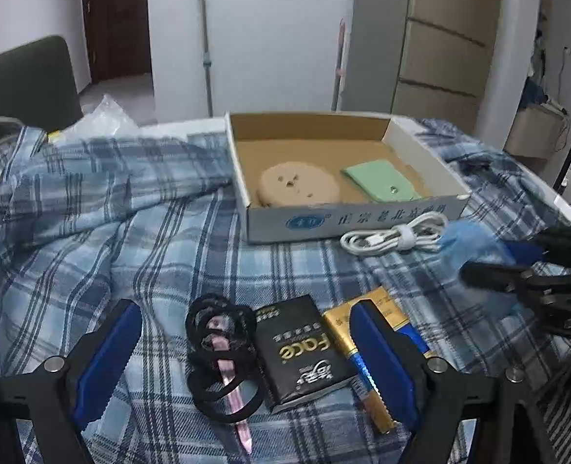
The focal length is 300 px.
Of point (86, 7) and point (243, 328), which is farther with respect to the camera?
point (86, 7)

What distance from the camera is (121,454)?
108 mm

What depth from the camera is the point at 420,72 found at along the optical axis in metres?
0.952

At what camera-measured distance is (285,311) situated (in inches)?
7.02

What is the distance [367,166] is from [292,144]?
10.2 cm

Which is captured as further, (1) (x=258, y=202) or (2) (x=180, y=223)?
(1) (x=258, y=202)

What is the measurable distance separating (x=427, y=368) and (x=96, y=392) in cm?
9.0

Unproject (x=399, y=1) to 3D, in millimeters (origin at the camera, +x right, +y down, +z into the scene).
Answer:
(463, -842, 813)

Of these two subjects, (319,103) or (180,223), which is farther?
(319,103)

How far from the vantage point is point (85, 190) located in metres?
0.218

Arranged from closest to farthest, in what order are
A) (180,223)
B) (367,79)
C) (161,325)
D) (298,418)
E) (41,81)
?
(298,418) < (161,325) < (180,223) < (41,81) < (367,79)

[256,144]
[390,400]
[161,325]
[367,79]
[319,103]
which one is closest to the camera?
[390,400]

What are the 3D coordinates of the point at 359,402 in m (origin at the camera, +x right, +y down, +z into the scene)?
(0.048, 0.103, 0.158)

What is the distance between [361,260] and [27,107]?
3.229ft

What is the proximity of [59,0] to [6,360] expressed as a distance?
11.763 ft

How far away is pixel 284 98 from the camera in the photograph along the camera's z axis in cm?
138.7

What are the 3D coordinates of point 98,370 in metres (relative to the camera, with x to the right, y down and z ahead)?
(-0.051, 0.040, 0.065)

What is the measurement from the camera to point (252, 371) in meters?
0.151

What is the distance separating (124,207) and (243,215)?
0.105 metres

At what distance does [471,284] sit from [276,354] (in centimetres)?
13.3

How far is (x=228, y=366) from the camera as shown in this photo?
0.145 meters

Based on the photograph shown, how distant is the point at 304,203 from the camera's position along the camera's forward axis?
26.7 cm

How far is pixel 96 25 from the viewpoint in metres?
2.496
